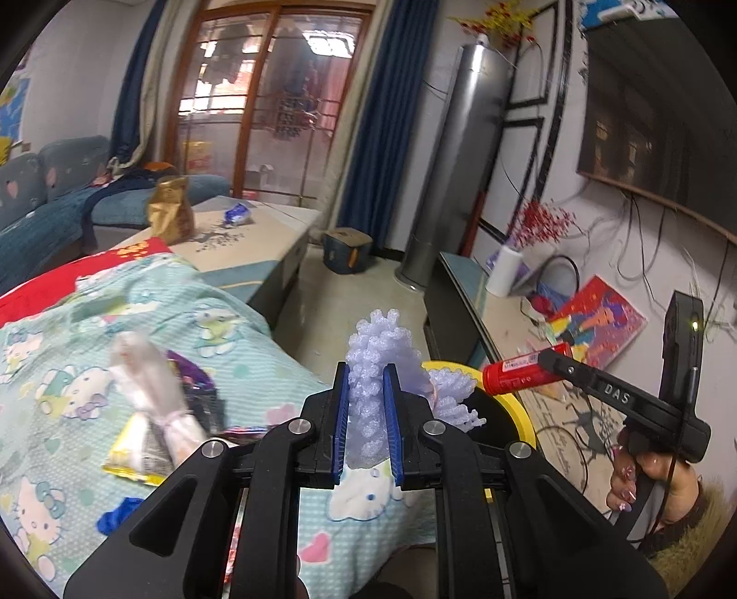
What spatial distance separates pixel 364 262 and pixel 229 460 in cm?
195.7

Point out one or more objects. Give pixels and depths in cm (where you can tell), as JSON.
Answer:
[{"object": "blue scrap", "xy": [115, 514]}, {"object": "pale plastic bag", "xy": [148, 387], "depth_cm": 17.2}, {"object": "dark purple wrapper", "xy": [196, 387], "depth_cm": 26.0}, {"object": "bed cover", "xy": [152, 300], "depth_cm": 35.5}, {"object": "purple foam net", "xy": [373, 369]}, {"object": "bin", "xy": [525, 415], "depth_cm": 41.3}]

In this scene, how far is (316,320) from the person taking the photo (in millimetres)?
1420

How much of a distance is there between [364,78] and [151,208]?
63.90 inches

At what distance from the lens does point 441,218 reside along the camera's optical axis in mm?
1743

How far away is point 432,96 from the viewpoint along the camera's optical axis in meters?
1.671

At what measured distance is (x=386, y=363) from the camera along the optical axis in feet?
0.373

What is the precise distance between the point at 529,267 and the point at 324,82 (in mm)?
2170

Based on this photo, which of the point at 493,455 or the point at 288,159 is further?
the point at 288,159

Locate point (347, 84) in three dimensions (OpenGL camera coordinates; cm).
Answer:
(-14.9, 169.5, -172.2)

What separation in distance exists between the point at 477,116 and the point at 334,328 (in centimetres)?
156.6

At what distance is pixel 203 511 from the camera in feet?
0.129

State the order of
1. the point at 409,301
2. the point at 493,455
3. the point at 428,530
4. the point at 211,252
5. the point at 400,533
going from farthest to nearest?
the point at 409,301 → the point at 211,252 → the point at 428,530 → the point at 400,533 → the point at 493,455

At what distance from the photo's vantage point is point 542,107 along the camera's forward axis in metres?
1.061

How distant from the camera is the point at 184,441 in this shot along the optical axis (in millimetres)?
169

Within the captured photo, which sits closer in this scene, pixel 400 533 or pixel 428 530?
pixel 400 533

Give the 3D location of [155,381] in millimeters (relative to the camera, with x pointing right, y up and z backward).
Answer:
(-173, -65, -179)

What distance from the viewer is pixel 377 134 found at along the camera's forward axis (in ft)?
5.620
